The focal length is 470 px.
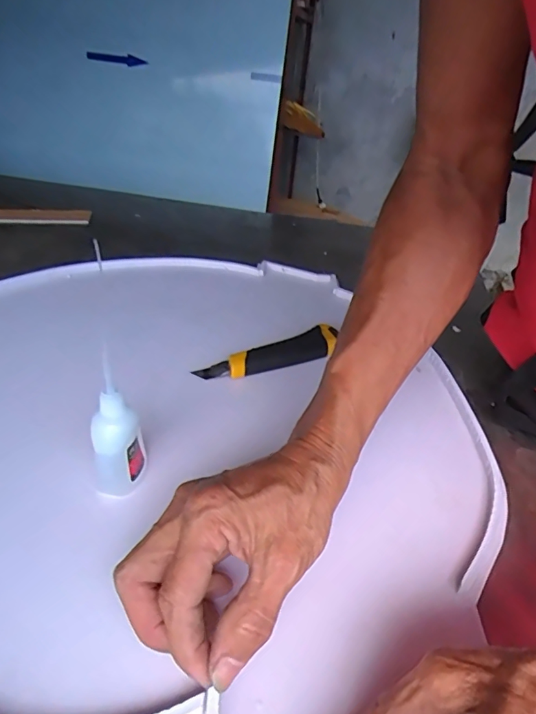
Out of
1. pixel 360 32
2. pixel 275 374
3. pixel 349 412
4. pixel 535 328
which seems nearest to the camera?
pixel 349 412

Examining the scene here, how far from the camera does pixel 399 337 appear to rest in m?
0.308

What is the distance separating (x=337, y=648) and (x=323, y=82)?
1.928 meters

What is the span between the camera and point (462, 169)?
32.5cm

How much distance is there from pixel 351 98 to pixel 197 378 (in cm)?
180.3

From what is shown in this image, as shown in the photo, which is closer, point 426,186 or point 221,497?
point 221,497

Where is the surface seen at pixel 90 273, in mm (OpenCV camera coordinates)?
(-228, -108, 612)

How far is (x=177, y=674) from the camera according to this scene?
9.43 inches

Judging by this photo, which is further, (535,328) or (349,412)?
(535,328)

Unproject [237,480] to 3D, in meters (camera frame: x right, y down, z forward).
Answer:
(-0.016, 0.065, 0.248)

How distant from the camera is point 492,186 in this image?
1.096 feet

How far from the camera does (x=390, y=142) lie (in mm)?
2006

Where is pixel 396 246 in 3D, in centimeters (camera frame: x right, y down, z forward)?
(8.8, -7.6, 32.4)

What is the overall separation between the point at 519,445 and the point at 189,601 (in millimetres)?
326

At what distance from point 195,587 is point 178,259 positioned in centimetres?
49.4

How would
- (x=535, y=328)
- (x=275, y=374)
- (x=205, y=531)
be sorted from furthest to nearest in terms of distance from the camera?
(x=275, y=374) → (x=535, y=328) → (x=205, y=531)

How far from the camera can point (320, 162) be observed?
190.9 cm

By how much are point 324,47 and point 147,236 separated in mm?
1354

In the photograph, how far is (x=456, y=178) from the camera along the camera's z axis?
327mm

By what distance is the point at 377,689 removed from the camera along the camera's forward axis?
0.246m

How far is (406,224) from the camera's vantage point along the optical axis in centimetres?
32.5

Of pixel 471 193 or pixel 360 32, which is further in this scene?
pixel 360 32

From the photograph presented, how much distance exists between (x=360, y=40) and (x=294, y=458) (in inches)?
77.08
